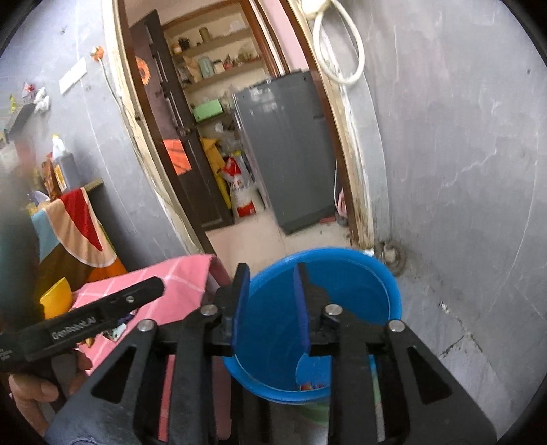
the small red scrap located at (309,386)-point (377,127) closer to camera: small red scrap located at (309,386)
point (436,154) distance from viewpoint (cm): 41.2
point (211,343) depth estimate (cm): 6.1
